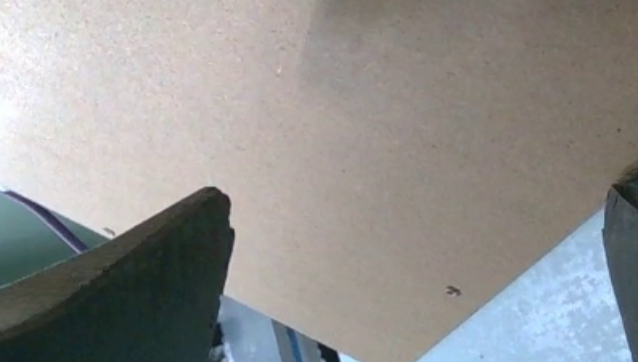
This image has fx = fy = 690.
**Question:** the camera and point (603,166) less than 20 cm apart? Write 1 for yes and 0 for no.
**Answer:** 1

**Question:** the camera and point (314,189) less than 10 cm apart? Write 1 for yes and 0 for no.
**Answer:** 0

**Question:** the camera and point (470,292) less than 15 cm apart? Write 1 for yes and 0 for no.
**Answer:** 0

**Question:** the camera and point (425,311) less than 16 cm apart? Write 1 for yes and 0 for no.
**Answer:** 0

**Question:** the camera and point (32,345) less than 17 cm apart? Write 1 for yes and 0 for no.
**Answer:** 1

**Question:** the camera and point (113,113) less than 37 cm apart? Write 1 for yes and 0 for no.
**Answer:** 1

